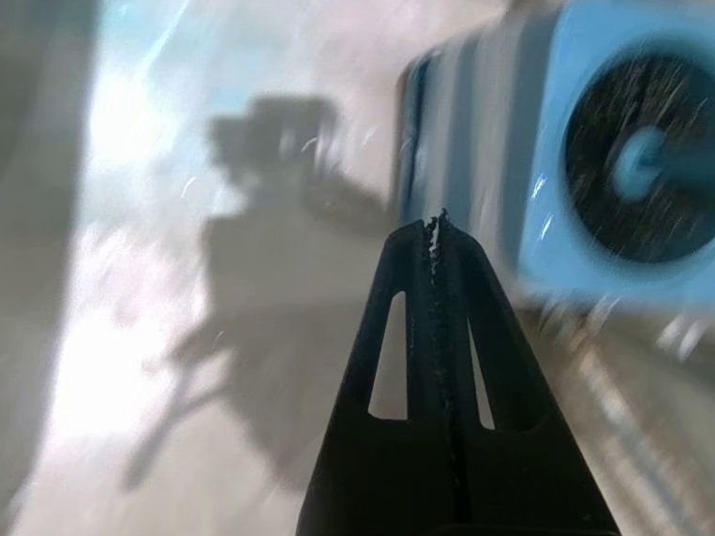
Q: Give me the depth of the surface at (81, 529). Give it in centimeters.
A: ~32.3 cm
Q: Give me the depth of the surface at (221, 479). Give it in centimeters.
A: ~33.9 cm
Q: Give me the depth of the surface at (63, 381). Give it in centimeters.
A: ~30.9 cm
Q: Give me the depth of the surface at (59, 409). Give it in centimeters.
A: ~31.1 cm
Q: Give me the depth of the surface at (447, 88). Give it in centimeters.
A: ~27.6 cm
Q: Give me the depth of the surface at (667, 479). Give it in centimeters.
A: ~41.2 cm
